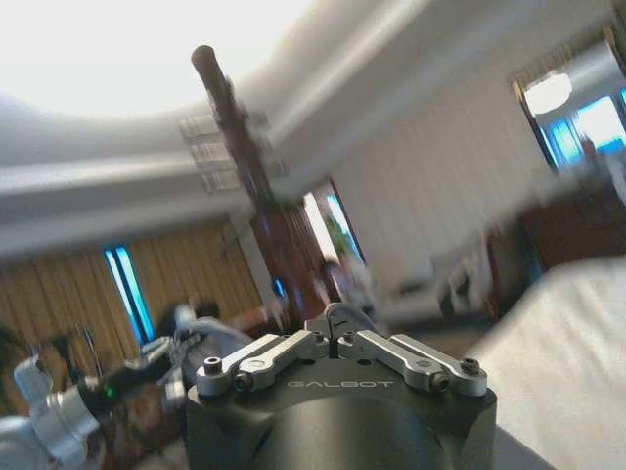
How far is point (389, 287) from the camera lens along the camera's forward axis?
474.6 centimetres

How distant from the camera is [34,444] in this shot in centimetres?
45.6

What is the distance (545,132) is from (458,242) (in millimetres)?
1302

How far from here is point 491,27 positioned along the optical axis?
10.718 ft

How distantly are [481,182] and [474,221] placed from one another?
0.394 meters

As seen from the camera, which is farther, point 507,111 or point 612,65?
point 507,111

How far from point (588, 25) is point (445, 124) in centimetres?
128.4

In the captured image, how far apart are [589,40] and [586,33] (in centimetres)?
5.8

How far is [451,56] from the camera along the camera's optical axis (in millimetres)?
3556

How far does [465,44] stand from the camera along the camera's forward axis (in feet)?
11.312

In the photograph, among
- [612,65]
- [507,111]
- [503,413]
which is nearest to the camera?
[503,413]

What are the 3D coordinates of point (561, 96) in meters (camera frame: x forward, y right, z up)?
(2.998, 2.014, 1.122)

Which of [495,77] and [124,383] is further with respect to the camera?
[495,77]

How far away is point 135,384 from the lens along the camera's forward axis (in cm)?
50.8

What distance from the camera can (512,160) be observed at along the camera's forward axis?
3.410 metres

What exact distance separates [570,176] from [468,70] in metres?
1.385

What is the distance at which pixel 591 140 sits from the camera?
2.934 m

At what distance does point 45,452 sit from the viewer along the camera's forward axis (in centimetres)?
46.1

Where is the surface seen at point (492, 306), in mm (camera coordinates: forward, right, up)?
(3043, 1478, -552)

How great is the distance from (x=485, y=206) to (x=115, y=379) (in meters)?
3.763

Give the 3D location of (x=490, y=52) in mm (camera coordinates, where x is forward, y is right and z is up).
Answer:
(3325, 1604, 1629)

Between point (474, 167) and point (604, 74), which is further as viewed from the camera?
point (474, 167)

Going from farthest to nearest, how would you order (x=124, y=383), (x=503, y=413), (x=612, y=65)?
(x=612, y=65) > (x=503, y=413) > (x=124, y=383)
